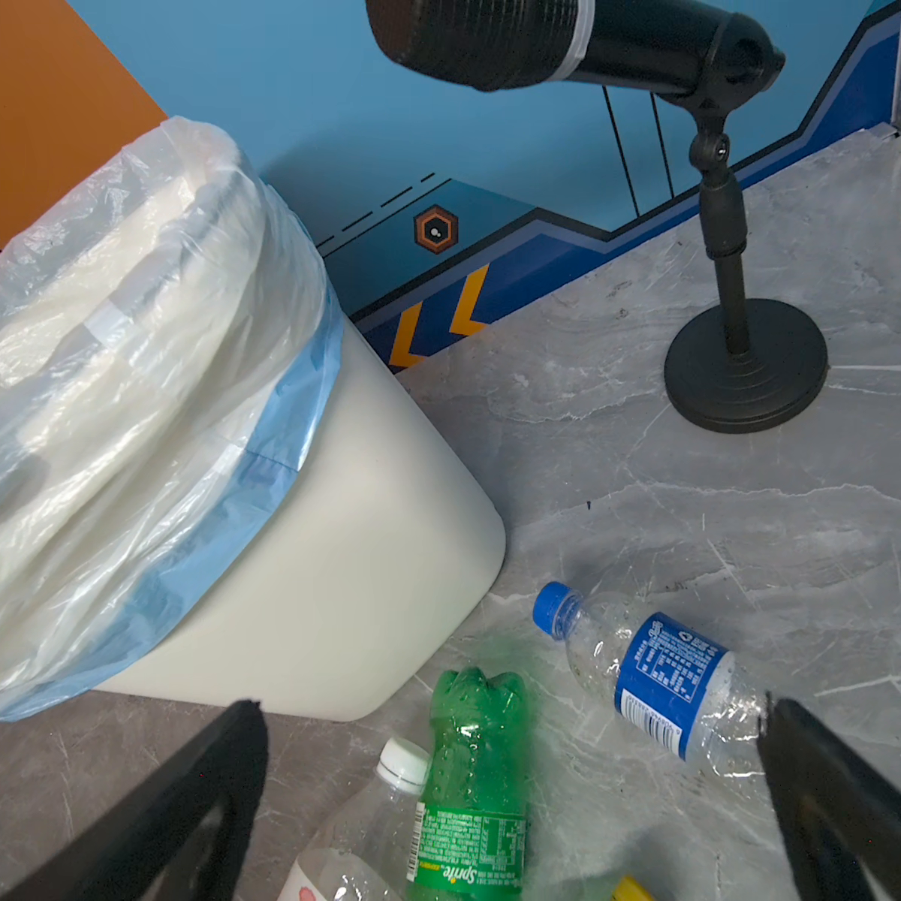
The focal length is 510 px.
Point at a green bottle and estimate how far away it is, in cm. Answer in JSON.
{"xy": [466, 858], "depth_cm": 25.3}
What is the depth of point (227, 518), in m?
0.203
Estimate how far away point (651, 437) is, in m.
0.398
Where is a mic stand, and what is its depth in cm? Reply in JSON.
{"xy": [747, 361], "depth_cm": 37.2}
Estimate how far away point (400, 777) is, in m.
0.303
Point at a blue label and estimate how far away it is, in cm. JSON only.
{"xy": [672, 658], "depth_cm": 25.9}
